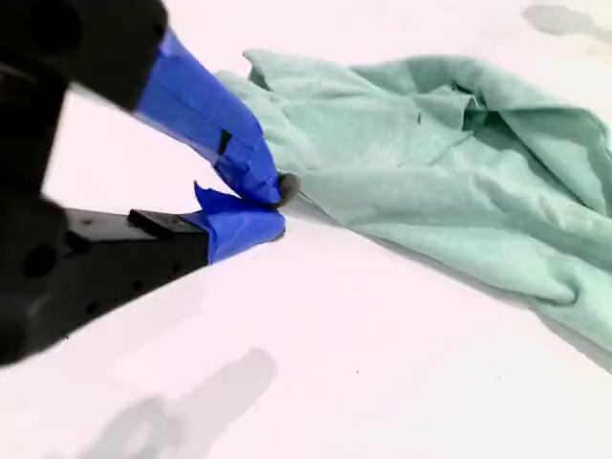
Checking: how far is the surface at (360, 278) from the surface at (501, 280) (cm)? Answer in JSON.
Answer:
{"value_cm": 5}
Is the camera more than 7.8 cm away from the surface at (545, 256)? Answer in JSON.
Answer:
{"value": true}
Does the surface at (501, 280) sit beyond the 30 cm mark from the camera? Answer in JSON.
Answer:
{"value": false}
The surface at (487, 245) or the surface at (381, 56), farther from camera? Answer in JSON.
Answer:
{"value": "surface at (381, 56)"}
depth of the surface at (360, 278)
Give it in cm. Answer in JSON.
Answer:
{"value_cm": 16}
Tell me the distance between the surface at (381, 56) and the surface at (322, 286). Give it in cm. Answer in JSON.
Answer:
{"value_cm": 17}
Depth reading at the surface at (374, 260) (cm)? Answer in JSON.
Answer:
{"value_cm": 16}
